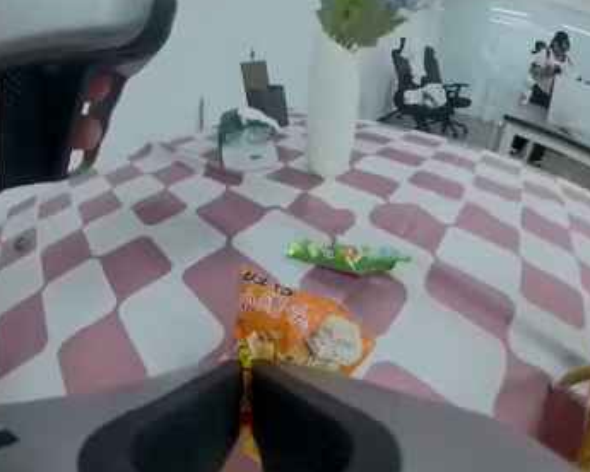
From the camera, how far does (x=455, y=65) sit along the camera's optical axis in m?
3.604

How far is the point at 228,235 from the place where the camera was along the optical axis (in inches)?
10.71

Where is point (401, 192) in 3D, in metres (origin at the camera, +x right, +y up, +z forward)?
(0.149, 0.060, 0.352)

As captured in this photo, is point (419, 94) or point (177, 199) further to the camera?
point (419, 94)

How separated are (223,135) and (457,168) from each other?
0.413m

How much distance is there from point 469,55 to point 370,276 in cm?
522.0

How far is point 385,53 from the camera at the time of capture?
8.330 feet

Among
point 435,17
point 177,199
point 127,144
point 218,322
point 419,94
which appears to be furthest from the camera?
point 435,17

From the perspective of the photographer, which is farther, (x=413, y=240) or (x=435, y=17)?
(x=435, y=17)

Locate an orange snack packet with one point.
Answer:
[301, 329]

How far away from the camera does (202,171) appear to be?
0.398m

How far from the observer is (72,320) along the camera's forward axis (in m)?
0.172

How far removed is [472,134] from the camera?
117.39 inches

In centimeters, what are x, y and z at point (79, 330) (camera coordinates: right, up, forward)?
(-17.9, -8.4, 16.6)

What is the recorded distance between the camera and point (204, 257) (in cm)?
24.5

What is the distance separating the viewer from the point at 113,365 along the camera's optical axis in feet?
0.493

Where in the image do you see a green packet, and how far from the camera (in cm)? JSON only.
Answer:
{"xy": [349, 257], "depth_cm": 21.9}

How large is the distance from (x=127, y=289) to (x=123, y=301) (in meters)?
0.015

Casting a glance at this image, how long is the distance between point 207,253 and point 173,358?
112 mm
